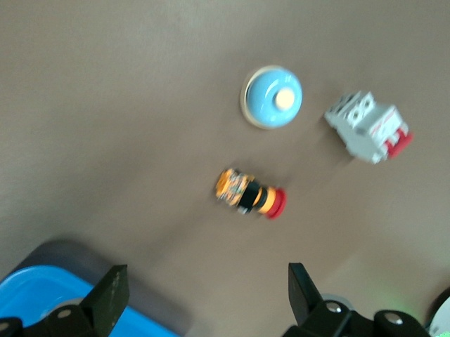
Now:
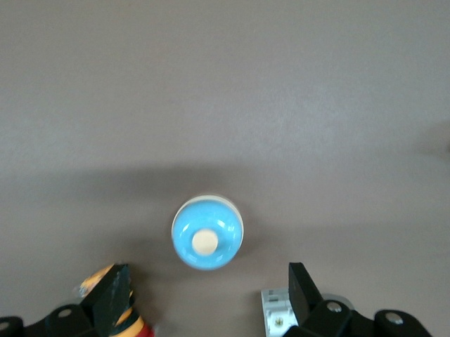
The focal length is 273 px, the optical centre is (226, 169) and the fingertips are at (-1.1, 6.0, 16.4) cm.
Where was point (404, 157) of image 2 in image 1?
out of view
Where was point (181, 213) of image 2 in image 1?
[249, 94]
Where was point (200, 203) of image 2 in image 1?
[260, 77]
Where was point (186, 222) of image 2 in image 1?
[263, 94]
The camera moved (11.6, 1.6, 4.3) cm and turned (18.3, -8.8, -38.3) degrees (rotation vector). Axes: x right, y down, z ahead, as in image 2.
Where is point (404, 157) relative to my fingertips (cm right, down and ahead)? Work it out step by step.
In image 1: out of view, so can't triangulate
Depth by eye ≈ 24.4 cm
Right of the camera ≈ 16.1 cm
Down from the camera ≈ -1.1 cm
From the fingertips = (right, down, depth) - fingertips = (16.1, -1.1, 24.4) - (-1.1, 6.0, 16.4) = (17.2, -7.1, 8.0) cm
Between the fingers? no
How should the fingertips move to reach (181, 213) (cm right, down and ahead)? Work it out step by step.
In image 1: (249, 94)
Lens distortion: small
Without the rotation = (249, 94) rotated by (-18.3, 8.8, 38.3) degrees = (302, 220)
Parallax in x = 302 - 181 = 121 px
Pixels from centre = 302 - 226 = 76 px
Depth = (focal length * move right - pixels from centre * move ahead) / parallax = (273 * 11.6 - 76 * 4.3) / 121 = (3166.8 - 326.8) / 121 = 2840 / 121 = 23.5 cm
Right of the camera = (x - centre x) * depth / focal length = (181 - 226) * 23.5 / 273 = -3.9 cm
Down from the camera = (y - centre y) * depth / focal length = (213 - 169) * 23.5 / 273 = 3.8 cm
From the fingertips = (right, down, depth) - fingertips = (-3.9, 3.8, 23.5) - (-1.1, 6.0, 16.4) = (-2.8, -2.2, 7.1) cm
Between the fingers? no
